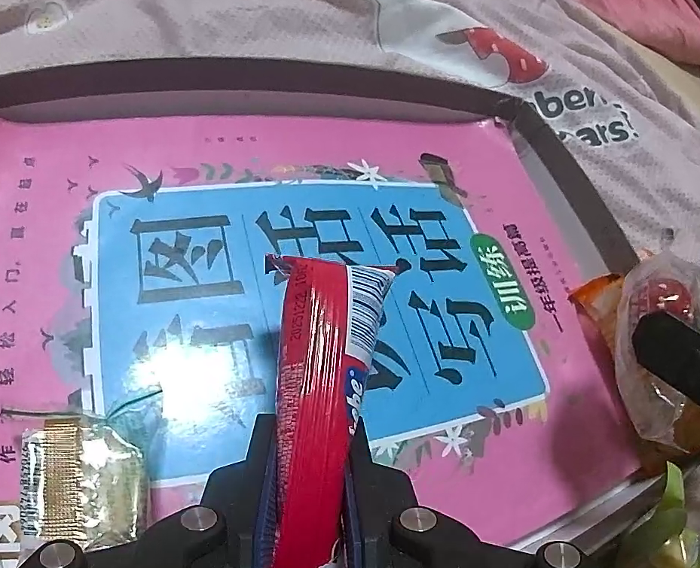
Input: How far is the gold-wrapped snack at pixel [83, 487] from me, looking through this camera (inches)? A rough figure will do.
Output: The camera is 4 in from the gold-wrapped snack at pixel [83, 487].
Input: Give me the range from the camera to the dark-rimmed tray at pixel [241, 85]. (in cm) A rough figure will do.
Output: Roughly 21 cm.
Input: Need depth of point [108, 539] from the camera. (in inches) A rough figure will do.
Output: About 3 in.
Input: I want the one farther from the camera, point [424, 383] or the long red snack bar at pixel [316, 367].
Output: It's point [424, 383].
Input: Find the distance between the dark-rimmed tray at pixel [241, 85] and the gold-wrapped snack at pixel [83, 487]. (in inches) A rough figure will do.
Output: The distance is about 7 in.
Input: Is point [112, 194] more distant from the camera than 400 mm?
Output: no
